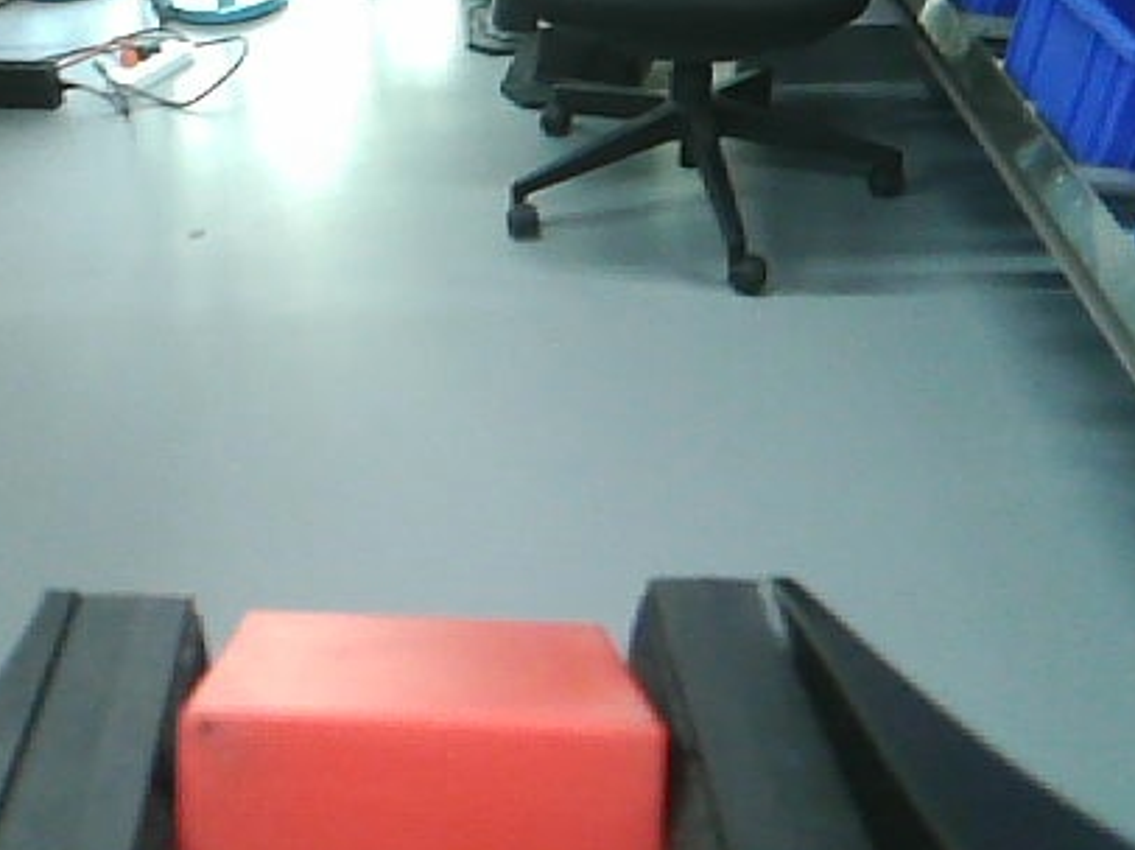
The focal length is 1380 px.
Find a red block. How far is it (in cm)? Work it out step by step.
Location: (423, 795)
Opposite edges: (180, 815), (661, 815)
Span in pixels = 661 − 180 = 481 px
Real span ≈ 3.1 cm
Depth = focal length × real span / span in pixels = 1380 × 3.1 / 481 = 8.9 cm
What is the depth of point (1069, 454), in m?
1.644
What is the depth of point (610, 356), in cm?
187.2
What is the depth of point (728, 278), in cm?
201.0
